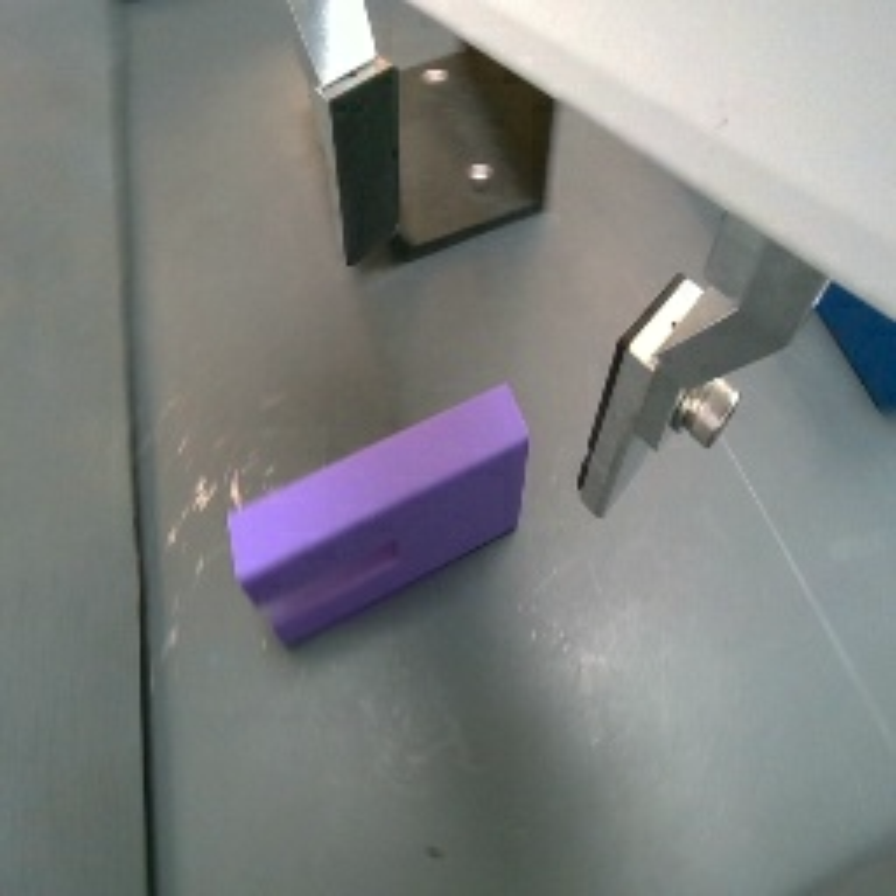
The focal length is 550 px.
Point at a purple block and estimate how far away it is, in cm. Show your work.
Position in the image: (320, 547)
Endpoints: (245, 586), (527, 445)
Span in the image = sqrt((527 - 245)**2 + (586 - 445)**2) = 315 px
Physical span ~ 9.7 cm
Distance from the camera = focal length * physical span / span in the image = 550 * 9.7 / 315 = 16.9 cm
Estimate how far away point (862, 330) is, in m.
0.245
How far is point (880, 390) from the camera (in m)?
0.241
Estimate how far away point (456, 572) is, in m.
0.222
